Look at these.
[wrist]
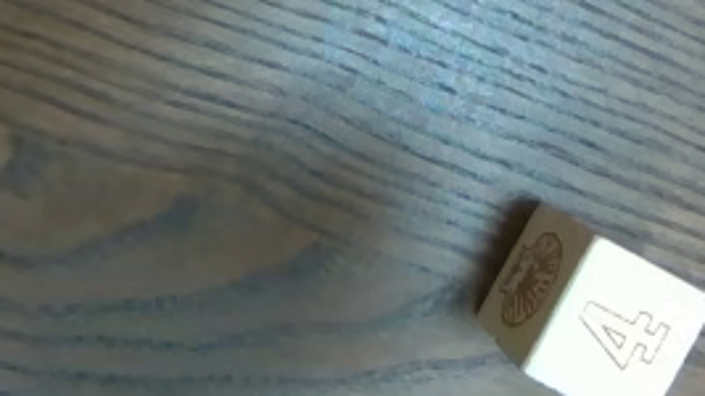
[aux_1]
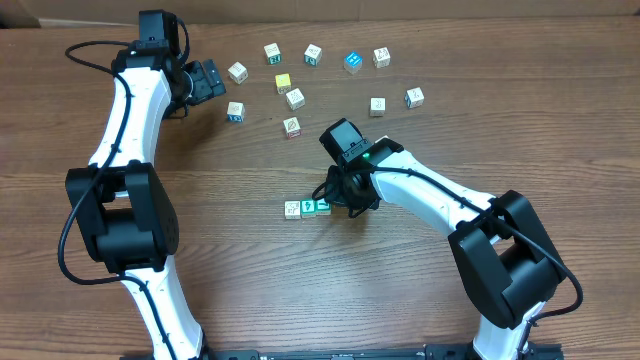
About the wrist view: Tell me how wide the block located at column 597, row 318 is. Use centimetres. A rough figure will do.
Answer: 4 centimetres
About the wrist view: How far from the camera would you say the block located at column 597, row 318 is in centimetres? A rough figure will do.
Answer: 16 centimetres
